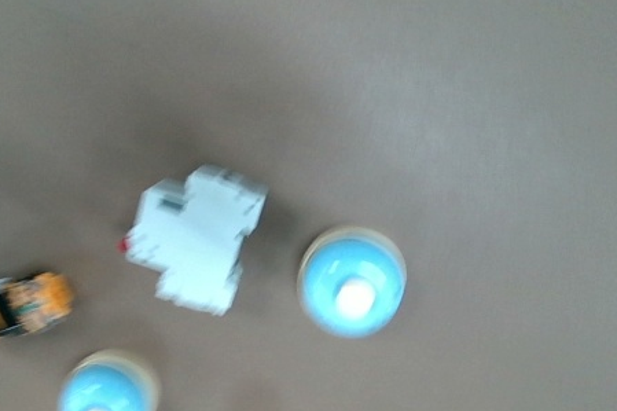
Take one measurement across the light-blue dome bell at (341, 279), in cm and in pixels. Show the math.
Physical size ≈ 6.1 cm
Opposite edges: (299, 270), (403, 293)
Apparent size = √((403 − 299)² + (293 − 270)²) = 107 px
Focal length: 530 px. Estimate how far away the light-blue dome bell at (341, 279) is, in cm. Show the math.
Depth = focal length × physical size ÷ apparent size = 530 × 6.1 ÷ 107 = 30.2 cm
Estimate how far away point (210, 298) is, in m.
0.317
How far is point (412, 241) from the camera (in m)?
0.325
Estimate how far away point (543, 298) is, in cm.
32.5
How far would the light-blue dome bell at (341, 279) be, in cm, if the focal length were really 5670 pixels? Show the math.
Depth = focal length × physical size ÷ apparent size = 5670 × 6.1 ÷ 107 = 323.2 cm
